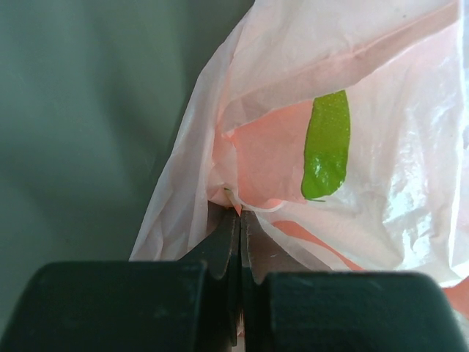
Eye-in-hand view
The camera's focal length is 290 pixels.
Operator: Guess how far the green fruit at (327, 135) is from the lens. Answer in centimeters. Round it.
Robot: 16 centimeters
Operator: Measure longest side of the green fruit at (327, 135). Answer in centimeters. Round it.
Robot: 6 centimeters
